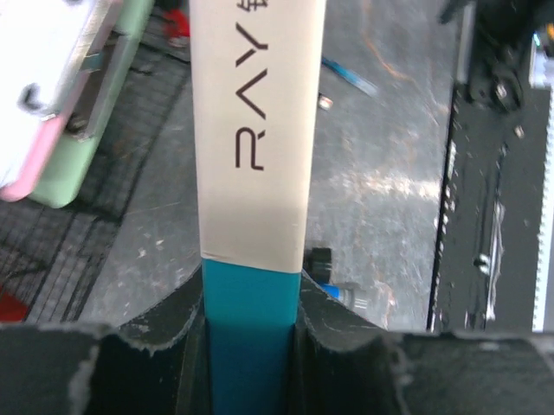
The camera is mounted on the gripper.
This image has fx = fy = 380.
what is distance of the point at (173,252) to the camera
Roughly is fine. Around 45 cm.
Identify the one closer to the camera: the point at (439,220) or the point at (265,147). The point at (265,147), I think.
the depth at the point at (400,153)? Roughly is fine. Maybe 47 cm.
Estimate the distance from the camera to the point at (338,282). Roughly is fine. 45 cm or so.
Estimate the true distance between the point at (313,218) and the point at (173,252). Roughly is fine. Straight line: 18 cm.
